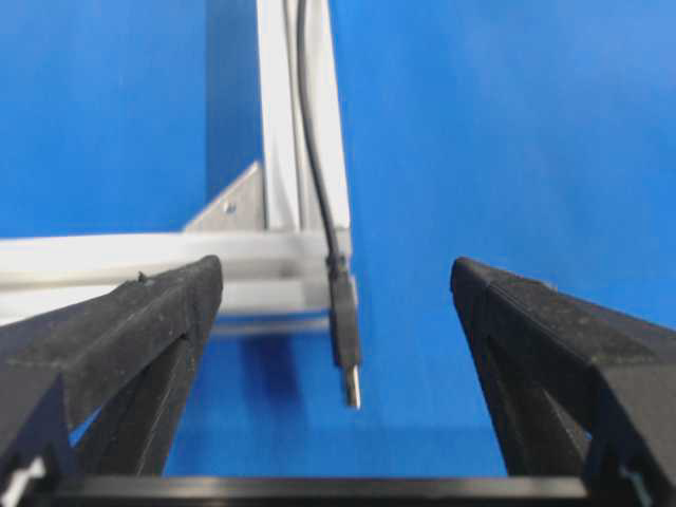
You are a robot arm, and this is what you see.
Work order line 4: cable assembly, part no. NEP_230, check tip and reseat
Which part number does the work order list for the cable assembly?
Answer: The work order lists part number NEP_230.
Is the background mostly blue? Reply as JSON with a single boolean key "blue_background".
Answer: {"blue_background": true}
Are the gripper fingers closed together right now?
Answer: No, they're open.
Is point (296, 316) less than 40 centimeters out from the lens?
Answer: Yes.
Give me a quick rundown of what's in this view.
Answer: Two dark gripper fingers reach in from the lower left and lower right. Between and beyond them, a dark cable with a metal tip hangs in front of silvery metal bars that meet at a corner with a grey bracket. The background is mostly blue.
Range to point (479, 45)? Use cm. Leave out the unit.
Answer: 32.0
